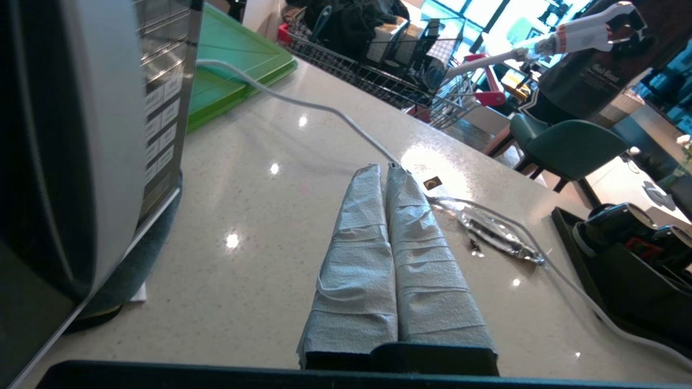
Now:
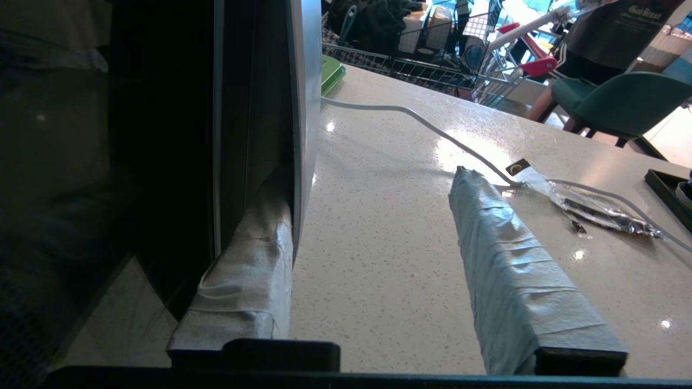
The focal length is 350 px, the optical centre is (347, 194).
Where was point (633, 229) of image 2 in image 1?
[522, 255]
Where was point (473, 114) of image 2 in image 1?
[412, 129]
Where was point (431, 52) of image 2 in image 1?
[397, 65]
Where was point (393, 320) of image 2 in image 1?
[268, 299]
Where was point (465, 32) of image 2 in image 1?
[428, 53]
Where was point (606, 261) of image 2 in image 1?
[490, 278]
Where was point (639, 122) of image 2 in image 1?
[579, 166]
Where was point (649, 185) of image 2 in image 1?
[553, 221]
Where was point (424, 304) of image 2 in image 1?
[304, 289]
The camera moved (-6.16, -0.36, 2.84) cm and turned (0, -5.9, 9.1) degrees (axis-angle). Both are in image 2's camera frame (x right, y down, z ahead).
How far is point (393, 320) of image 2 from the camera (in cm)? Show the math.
In image 1: (268, 299)
Lens distortion: small
With the camera's turn undone = (268, 299) rotated by (0, 5.9, -9.1) degrees = (322, 306)
Disparity in x = 322 - 393 = -71 px
Pixels from centre = 322 - 347 = -25 px
Depth = (focal length × move right - pixels from centre × move ahead) / disparity = (350 × (-6.16) - (-25) × 2.84) / (-71) = (-2156 - (-71)) / (-71) = -2085 / (-71) = 29.4 cm
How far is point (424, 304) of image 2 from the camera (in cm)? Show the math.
In image 1: (304, 289)
Lens distortion: small
With the camera's turn undone = (304, 289) rotated by (0, 5.9, -9.1) degrees = (356, 291)
Disparity in x = 356 - 424 = -68 px
Pixels from centre = 356 - 347 = 9 px
Depth = (focal length × move right - pixels from centre × move ahead) / disparity = (350 × (-6.16) - 9 × 2.84) / (-68) = (-2156 - 25.56) / (-68) = -2181.56 / (-68) = 32.1 cm
